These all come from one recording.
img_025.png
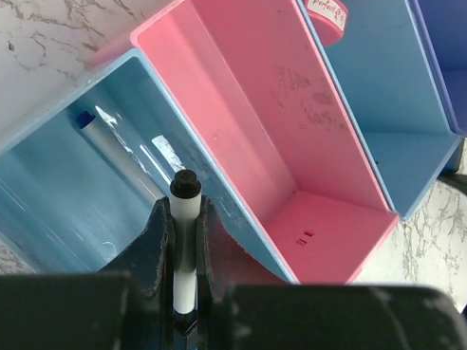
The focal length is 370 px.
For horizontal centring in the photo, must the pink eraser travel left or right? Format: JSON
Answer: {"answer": "left"}
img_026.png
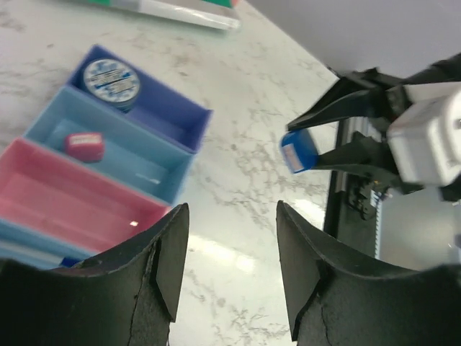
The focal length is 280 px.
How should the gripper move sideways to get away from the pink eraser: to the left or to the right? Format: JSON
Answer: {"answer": "right"}
